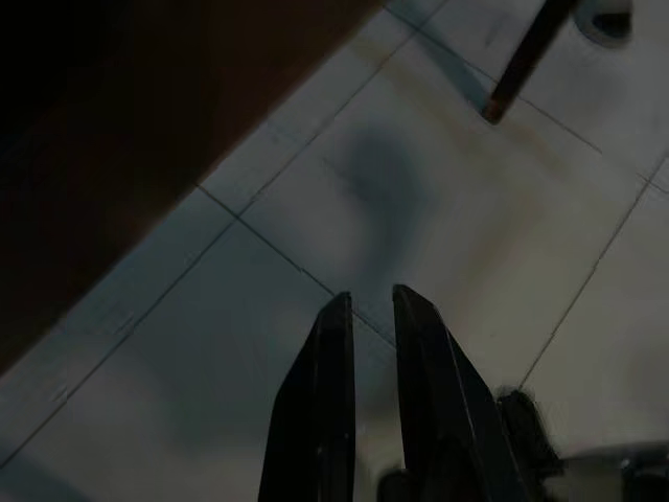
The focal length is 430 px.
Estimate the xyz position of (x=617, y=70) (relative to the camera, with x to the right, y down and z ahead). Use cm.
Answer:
(58.6, -37.7, 89.2)

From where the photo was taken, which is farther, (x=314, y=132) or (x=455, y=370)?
(x=314, y=132)

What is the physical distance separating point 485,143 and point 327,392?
2.742ft

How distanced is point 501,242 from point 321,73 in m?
0.497

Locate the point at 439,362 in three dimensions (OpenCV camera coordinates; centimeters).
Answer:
(1.9, 2.1, 7.9)

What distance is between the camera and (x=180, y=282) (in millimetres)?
696

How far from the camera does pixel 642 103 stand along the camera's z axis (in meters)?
0.869

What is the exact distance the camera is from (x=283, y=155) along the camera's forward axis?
80.6 cm

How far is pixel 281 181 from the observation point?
30.97 inches

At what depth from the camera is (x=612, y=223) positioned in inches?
30.73

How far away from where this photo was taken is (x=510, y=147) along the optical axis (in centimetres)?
82.5

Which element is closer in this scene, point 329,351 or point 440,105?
point 329,351

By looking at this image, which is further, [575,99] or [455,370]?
[575,99]

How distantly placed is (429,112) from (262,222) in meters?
0.393

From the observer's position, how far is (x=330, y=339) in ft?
0.292

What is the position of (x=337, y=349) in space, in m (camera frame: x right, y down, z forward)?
(0.000, 0.020, 0.086)

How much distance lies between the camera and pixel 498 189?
0.802 meters

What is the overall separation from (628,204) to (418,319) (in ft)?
2.913

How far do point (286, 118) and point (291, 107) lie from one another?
1.23 inches

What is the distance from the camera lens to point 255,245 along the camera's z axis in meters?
0.718

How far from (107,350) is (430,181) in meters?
0.622
